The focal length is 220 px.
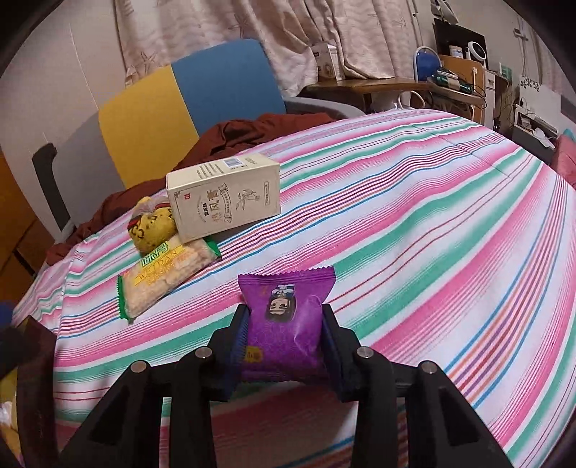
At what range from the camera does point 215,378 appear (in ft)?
0.221

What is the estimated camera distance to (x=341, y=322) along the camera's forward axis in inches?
4.73

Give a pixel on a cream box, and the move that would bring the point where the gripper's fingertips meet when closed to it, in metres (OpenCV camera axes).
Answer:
(225, 196), offset (-0.049, -0.083, 0.050)

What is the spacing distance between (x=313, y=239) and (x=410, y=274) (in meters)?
0.080

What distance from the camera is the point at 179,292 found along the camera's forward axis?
17.1 centimetres

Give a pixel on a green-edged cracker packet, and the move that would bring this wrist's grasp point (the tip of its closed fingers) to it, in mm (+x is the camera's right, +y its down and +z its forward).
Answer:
(166, 279), offset (-99, -13, 38)

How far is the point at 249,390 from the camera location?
10.4cm

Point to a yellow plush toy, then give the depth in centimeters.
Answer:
(153, 227), 18.3 centimeters

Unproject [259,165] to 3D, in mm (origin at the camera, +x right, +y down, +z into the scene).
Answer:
(-21, -74, 181)

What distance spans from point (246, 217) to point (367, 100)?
0.931m

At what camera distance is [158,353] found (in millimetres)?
132

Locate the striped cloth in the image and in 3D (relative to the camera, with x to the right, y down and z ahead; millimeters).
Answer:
(414, 223), at (106, -22, 155)

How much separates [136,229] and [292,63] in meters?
1.121

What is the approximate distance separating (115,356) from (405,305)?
0.226m

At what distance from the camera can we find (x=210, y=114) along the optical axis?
710 mm

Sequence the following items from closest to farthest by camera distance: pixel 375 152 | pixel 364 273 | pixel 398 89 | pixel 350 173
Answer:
1. pixel 364 273
2. pixel 350 173
3. pixel 375 152
4. pixel 398 89

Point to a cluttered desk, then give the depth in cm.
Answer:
[378,85], 62.3 cm

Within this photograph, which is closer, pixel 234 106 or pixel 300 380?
pixel 300 380

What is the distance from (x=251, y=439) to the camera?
0.082m

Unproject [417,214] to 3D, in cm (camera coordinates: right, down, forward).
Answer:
(11.4, -3.1, 16.1)

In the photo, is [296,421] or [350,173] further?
[350,173]

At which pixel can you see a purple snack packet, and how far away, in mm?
(284, 331), 98 mm

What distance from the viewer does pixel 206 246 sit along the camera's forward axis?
0.184 meters
